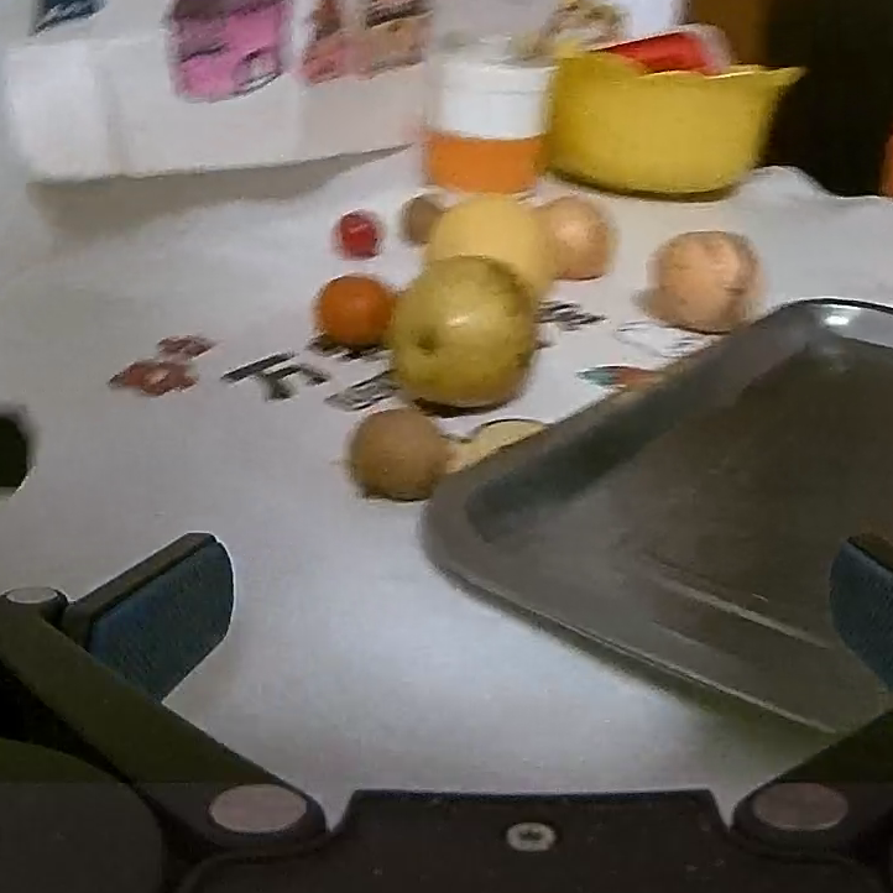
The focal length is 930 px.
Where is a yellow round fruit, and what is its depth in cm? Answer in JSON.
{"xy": [490, 229], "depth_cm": 37.7}
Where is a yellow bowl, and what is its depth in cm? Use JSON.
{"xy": [627, 128], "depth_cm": 63.6}
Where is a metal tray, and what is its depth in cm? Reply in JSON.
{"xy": [675, 525], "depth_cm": 26.6}
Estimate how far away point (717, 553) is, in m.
0.25
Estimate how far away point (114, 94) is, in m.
0.42
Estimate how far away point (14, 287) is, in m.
0.38
